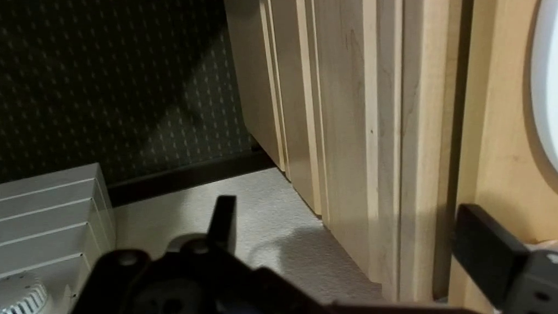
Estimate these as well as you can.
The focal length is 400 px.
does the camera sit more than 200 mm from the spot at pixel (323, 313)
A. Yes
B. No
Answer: B.
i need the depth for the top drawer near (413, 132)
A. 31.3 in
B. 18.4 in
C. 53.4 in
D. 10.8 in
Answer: D.
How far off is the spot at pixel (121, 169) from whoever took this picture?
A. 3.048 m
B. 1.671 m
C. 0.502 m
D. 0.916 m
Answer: D.
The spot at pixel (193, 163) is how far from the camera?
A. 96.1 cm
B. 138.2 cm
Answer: A.
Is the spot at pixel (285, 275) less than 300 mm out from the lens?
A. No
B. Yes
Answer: A.
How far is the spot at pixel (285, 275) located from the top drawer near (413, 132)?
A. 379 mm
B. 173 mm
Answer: A.
